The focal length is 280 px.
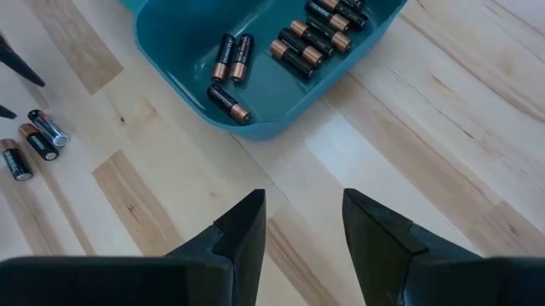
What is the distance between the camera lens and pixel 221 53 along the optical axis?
269mm

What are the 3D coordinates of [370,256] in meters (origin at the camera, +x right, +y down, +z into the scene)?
(0.027, 0.029, 0.079)

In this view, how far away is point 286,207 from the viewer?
0.793 ft

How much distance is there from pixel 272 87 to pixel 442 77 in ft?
0.51

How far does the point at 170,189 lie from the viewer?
0.26 metres

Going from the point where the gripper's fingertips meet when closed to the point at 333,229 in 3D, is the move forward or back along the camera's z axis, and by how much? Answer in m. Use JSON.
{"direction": "forward", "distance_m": 0.123}

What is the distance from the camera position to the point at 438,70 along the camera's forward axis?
25.1 centimetres

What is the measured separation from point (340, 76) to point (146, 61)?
8.24 inches

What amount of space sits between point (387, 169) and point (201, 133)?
0.17 meters

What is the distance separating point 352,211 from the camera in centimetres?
9.0

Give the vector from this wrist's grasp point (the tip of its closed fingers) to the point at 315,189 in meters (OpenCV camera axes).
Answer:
(0.024, 0.011, 0.133)

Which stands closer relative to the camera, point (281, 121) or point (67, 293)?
point (67, 293)

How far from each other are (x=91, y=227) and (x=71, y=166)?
70 mm

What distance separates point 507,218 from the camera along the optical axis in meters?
0.21

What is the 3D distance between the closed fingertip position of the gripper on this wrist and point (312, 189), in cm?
13.5

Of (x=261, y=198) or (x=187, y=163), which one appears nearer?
(x=261, y=198)

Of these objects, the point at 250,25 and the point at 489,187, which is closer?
the point at 489,187

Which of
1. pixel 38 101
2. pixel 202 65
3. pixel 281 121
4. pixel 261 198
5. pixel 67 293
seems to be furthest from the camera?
pixel 38 101

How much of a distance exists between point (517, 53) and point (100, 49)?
16.54 inches

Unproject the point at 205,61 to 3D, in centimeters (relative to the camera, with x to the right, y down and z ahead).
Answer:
(-7.2, -9.7, 28.0)

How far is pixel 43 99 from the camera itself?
30.7 cm

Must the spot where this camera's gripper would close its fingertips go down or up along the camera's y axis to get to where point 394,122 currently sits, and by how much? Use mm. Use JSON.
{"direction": "up", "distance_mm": 49}

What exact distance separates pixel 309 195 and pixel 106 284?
0.699 feet

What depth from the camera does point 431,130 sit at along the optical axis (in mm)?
239

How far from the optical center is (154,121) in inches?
11.04

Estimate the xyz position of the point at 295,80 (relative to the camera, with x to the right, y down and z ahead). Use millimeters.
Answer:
(19, -73, 264)

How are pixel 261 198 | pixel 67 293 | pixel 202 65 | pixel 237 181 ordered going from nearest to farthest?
1. pixel 67 293
2. pixel 261 198
3. pixel 237 181
4. pixel 202 65
